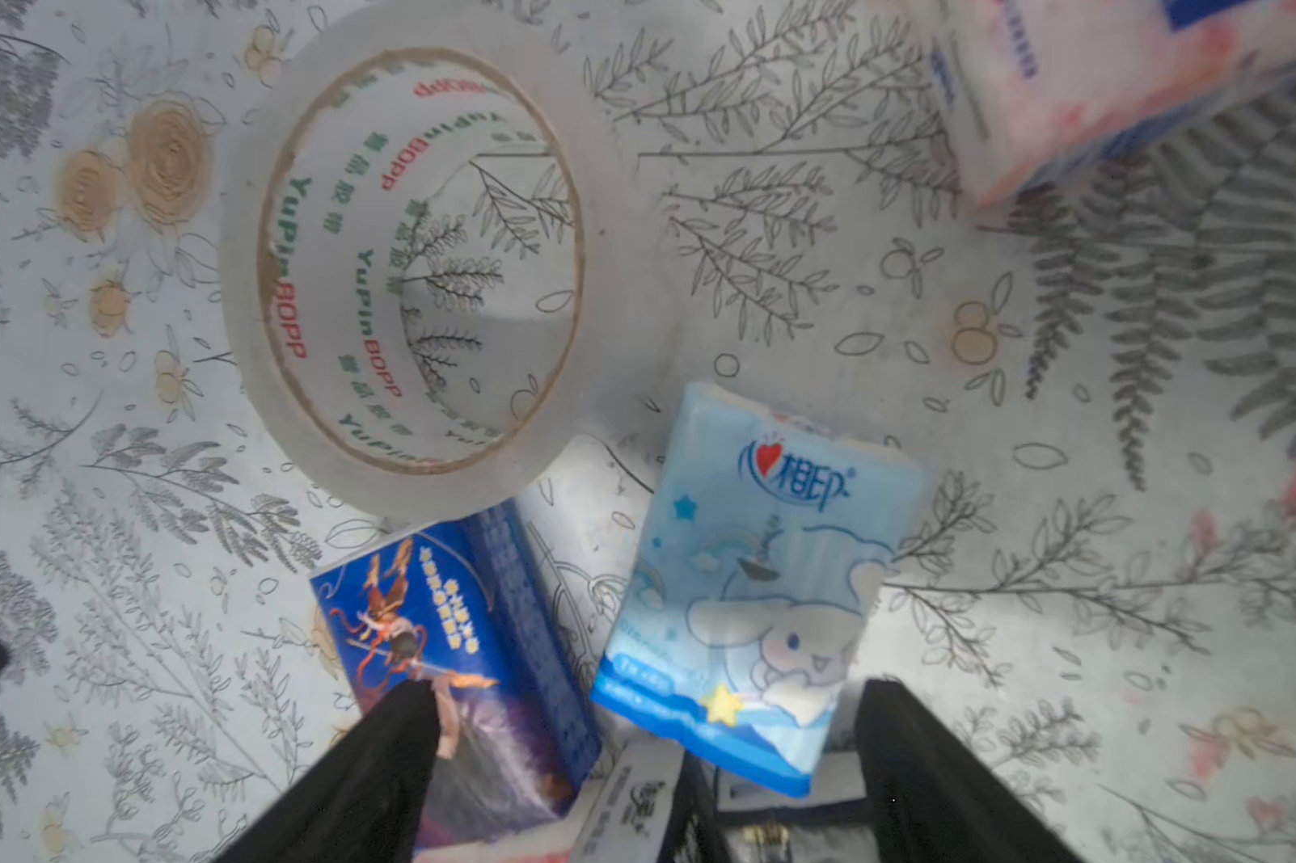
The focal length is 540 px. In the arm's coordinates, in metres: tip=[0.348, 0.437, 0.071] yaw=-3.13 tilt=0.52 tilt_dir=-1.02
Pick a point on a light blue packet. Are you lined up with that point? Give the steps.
Light blue packet: pixel (761, 587)
Where the gripper would land: (678, 653)
Offset right in the image ≈ 0.017 m
Offset up in the image ≈ 0.015 m
Image right, in the arm's axes = (cos(yaw), sin(yaw)) = (cos(-3.13), sin(-3.13)) = (-1.000, -0.012)
Image up, in the arm's axes = (-sin(yaw), cos(yaw)) = (0.012, -1.000)
Move = offset right · image right + offset up · image up = 0.017 · (-1.000, -0.012) + 0.015 · (0.012, -1.000) = (-0.017, -0.015) m
Goal = tip + move = (0.348, 0.437) + (-0.017, -0.015) = (0.331, 0.422) m
Distance to move = √((-0.017)² + (-0.015)²) = 0.023 m
Lined up (within 0.02 m)? 0.023 ≥ 0.02, so no
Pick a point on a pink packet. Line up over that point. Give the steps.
Pink packet: pixel (1139, 42)
Where the gripper would land: (678, 653)
Offset right in the image ≈ 0.077 m
Offset up in the image ≈ 0.106 m
Image right, in the arm's axes = (cos(yaw), sin(yaw)) = (cos(-3.13), sin(-3.13)) = (-1.000, -0.012)
Image up, in the arm's axes = (-sin(yaw), cos(yaw)) = (0.012, -1.000)
Move = offset right · image right + offset up · image up = 0.077 · (-1.000, -0.012) + 0.106 · (0.012, -1.000) = (-0.076, -0.107) m
Goal = tip + move = (0.348, 0.437) + (-0.076, -0.107) = (0.272, 0.330) m
Distance to move = √((-0.076)² + (-0.107)²) = 0.131 m
Lined up before moving (within 0.02 m)? 0.131 ≥ 0.02, so no
